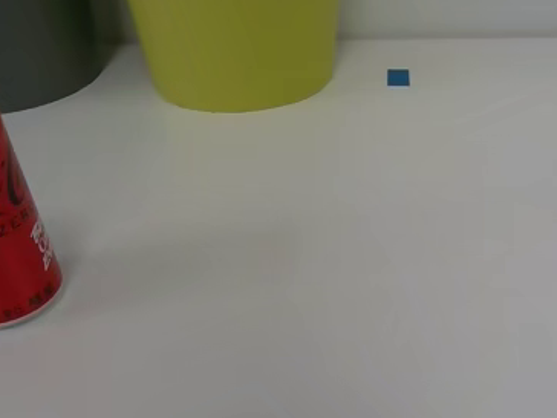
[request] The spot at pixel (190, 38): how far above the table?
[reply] 5.8 centimeters
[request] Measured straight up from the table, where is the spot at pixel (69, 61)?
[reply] 2.6 centimeters
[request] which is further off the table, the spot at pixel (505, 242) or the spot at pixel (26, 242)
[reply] The spot at pixel (26, 242)
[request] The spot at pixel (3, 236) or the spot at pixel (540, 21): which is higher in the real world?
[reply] The spot at pixel (3, 236)
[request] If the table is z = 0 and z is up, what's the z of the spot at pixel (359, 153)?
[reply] 0.0 centimeters
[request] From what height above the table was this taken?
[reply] 19.4 centimeters
